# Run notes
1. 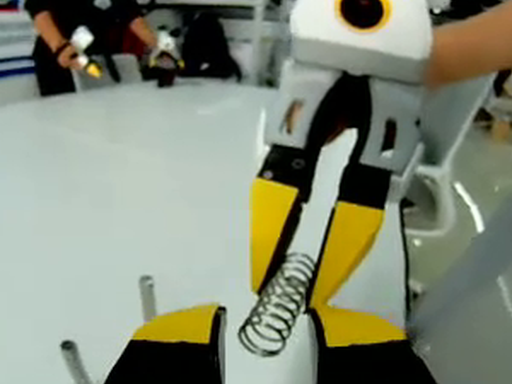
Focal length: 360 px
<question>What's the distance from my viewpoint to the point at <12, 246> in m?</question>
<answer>The z-distance from the camera to the point at <12, 246> is 0.36 m.</answer>
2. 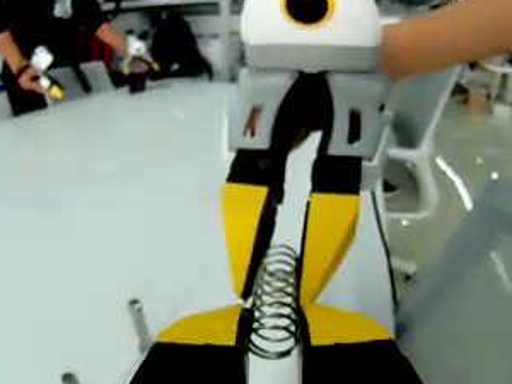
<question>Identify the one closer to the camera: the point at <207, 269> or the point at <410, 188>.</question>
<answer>Between the point at <207, 269> and the point at <410, 188>, the lens is nearest to the point at <207, 269>.</answer>
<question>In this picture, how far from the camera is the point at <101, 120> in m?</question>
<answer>The range from the camera to the point at <101, 120> is 1.04 m.</answer>
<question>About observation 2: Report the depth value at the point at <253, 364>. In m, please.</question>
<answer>The point at <253, 364> has a depth from the camera of 0.29 m.</answer>
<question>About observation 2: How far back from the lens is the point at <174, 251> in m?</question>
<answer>From where the picture was taken, the point at <174, 251> is about 0.44 m away.</answer>
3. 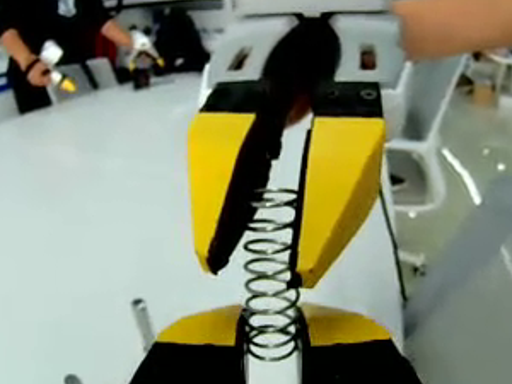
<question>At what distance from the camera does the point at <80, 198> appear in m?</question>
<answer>The point at <80, 198> lies at roughly 0.55 m from the camera.</answer>
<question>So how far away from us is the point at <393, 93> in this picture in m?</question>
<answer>The distance from the camera to the point at <393, 93> is 0.11 m.</answer>
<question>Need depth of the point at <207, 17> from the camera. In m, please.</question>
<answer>The point at <207, 17> appears at a camera distance of 2.63 m.</answer>
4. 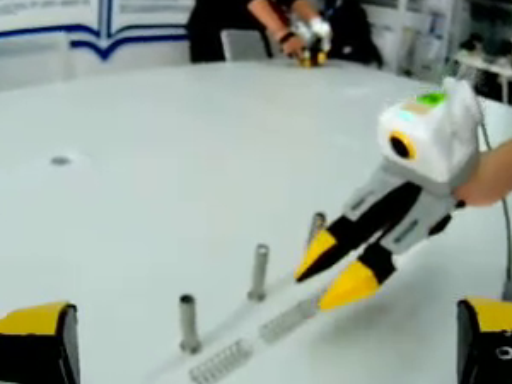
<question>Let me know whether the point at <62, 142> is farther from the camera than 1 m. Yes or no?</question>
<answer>no</answer>
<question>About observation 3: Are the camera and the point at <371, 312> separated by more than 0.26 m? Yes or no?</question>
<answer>yes</answer>
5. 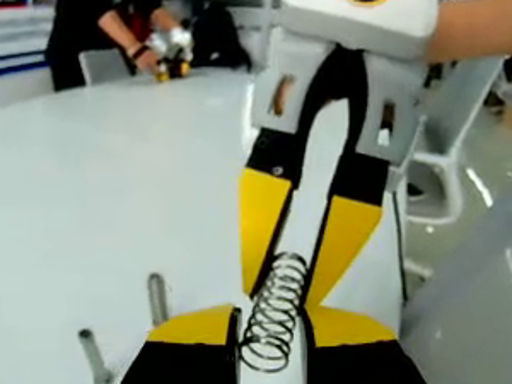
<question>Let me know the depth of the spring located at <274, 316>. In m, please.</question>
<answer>The depth of the spring located at <274, 316> is 0.13 m.</answer>
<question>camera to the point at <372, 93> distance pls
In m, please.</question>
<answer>The depth of the point at <372, 93> is 0.16 m.</answer>
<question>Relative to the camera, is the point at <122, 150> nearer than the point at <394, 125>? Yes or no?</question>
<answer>no</answer>
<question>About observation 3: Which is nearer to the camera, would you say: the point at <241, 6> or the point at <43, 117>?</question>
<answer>Of the point at <241, 6> and the point at <43, 117>, the one in front from the camera's view is the point at <241, 6>.</answer>
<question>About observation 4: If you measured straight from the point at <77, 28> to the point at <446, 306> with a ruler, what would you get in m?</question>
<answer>The point at <446, 306> lies at a distance from the point at <77, 28> of about 2.34 m.</answer>
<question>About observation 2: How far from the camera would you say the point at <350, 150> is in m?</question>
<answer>The point at <350, 150> appears at a camera distance of 0.16 m.</answer>
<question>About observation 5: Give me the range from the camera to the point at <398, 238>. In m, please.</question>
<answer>By my estimate, the point at <398, 238> is 0.45 m from the camera.</answer>
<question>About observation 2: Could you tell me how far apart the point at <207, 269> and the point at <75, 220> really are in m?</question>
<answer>Taking depth into account, the point at <207, 269> and the point at <75, 220> are 0.23 m apart.</answer>
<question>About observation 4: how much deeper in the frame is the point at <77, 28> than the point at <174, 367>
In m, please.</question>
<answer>The point at <77, 28> is farther from the camera than the point at <174, 367> by 1.65 m.</answer>
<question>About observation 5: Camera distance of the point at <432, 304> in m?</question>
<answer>The image puts the point at <432, 304> at a depth of 0.31 m.</answer>
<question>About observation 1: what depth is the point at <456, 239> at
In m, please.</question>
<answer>The distance between the lens and the point at <456, 239> is 1.86 m.</answer>
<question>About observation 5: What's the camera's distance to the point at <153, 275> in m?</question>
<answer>The distance between the camera and the point at <153, 275> comes out to 0.29 m.</answer>
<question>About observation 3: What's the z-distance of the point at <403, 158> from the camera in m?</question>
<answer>In camera coordinates, the point at <403, 158> has a depth of 1.30 m.</answer>
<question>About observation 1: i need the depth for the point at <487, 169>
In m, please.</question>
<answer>The point at <487, 169> has a depth from the camera of 3.02 m.</answer>
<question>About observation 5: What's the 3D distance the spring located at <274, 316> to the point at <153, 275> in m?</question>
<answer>Measured point to point, the spring located at <274, 316> and the point at <153, 275> are 0.19 m apart.</answer>
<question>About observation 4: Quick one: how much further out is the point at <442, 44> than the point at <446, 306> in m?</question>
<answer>The depth gap between the point at <446, 306> and the farther point at <442, 44> is 2.55 m.</answer>
